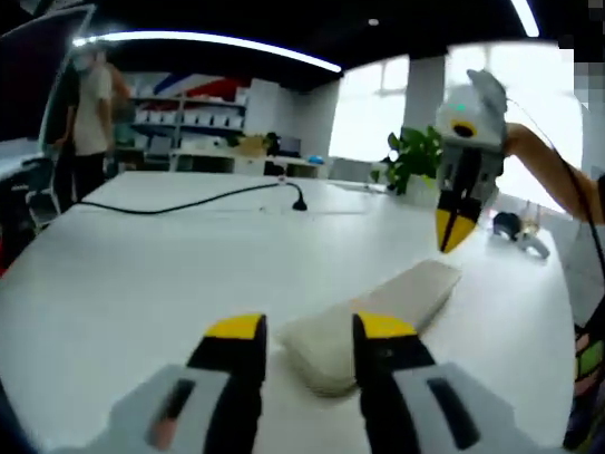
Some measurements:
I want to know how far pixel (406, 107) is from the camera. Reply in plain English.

Around 2.67 m.

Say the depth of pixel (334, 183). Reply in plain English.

Roughly 1.21 m from the viewpoint.

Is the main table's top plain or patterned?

The tabletop looks plain white, with no obvious pattern.

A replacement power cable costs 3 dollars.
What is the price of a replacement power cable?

3 dollars

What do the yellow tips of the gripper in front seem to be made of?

Plastic or rubber

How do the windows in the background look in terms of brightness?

They are very bright and washed out, so nothing outside can be made out.

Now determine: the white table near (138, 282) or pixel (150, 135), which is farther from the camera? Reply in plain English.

Pixel (150, 135) is further.

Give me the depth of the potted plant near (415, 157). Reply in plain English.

I'd estimate 0.89 m.

